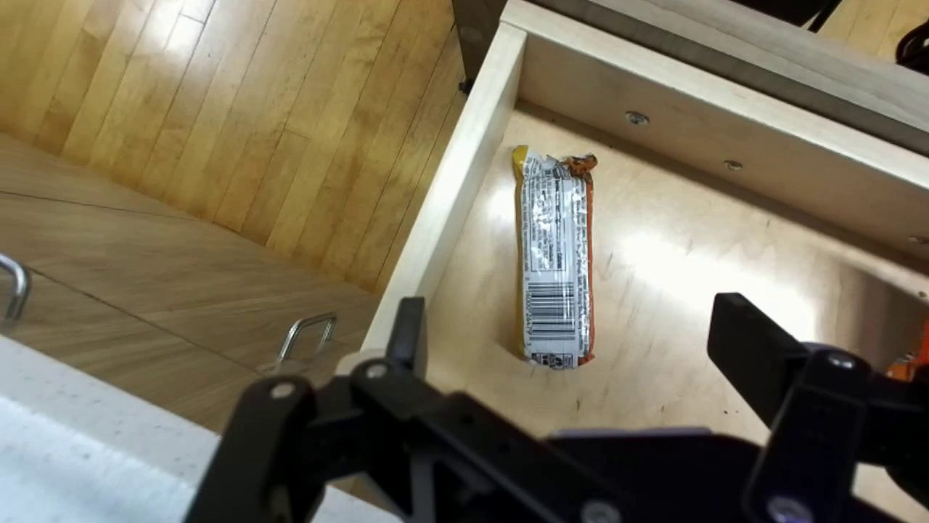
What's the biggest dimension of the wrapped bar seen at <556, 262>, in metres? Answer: 0.118 m
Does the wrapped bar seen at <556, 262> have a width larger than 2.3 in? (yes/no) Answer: no
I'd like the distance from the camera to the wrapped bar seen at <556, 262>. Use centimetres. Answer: 28.7 cm
